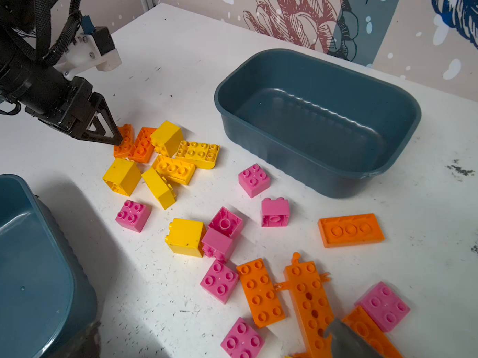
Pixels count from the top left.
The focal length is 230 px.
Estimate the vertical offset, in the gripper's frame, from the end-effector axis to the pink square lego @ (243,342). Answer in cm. down: 12.6
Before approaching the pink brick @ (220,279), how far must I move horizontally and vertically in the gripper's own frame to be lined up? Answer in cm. right: 0.7, then down: 9.8
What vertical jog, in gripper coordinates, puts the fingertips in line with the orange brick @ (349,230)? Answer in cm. down: 6.4
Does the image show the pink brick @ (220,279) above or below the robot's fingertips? above
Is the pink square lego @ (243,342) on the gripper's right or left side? right
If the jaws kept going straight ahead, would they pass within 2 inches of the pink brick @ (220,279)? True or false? false
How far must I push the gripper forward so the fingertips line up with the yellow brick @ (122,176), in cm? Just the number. 24.6
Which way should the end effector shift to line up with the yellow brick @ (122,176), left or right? left
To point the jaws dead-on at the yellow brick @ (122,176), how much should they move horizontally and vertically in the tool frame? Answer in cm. left: 12.9, then down: 3.0
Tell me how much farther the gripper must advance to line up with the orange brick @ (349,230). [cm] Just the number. 16.6
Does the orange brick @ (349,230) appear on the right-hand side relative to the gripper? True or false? true
